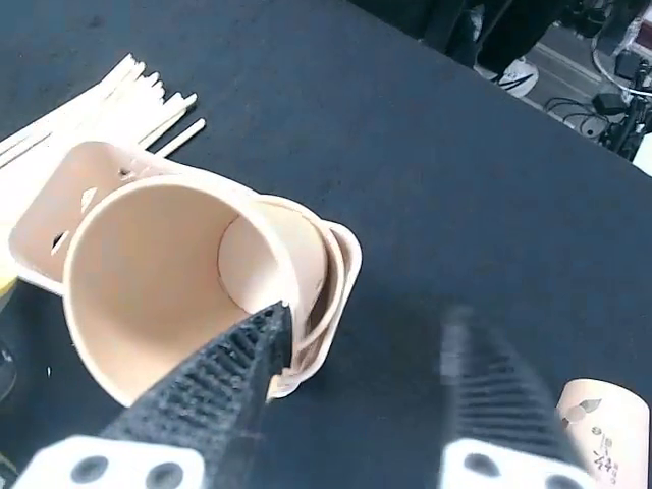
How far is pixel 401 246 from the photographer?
0.404 m

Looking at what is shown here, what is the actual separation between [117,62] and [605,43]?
6.283ft

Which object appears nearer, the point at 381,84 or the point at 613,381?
the point at 613,381

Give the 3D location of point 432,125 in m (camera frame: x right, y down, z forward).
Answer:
(0.110, -0.110, 0.453)

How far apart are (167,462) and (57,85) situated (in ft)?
1.409

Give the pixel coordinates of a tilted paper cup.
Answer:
(164, 276)

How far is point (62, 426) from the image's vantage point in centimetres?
31.7

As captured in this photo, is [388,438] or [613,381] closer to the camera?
[388,438]

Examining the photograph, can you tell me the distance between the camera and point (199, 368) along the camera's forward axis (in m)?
0.101

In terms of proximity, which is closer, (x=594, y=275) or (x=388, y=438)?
(x=388, y=438)

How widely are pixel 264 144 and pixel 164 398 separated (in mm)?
349

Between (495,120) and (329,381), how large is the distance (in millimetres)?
306

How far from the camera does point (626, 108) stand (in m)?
1.613

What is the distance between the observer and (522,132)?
46.6cm

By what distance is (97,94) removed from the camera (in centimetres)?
41.1

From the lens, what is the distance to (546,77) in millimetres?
1690

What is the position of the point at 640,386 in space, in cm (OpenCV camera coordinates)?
(27.1, 12.6, 39.1)

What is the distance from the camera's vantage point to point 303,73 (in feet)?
1.487
